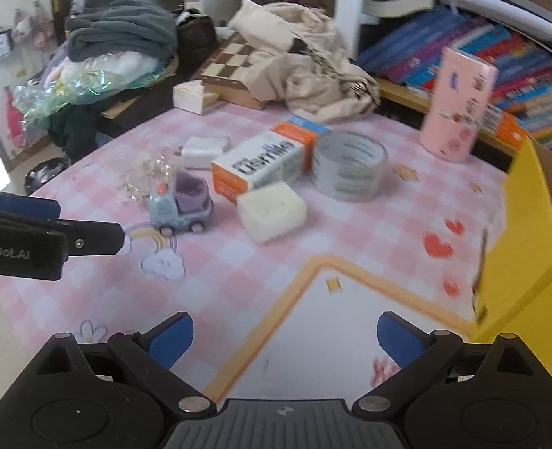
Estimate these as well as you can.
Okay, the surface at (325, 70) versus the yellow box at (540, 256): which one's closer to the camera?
The yellow box at (540, 256), I think.

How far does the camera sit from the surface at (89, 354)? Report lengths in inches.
Depth: 2.8 inches.

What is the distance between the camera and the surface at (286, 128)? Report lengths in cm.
The surface at (286, 128) sits about 35.5 centimeters away.

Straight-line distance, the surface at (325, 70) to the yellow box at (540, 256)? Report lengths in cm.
Around 43.2 centimeters, point to point.

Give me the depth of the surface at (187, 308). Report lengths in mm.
Close to 228 millimeters.

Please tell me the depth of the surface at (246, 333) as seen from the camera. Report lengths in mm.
About 215 millimeters.

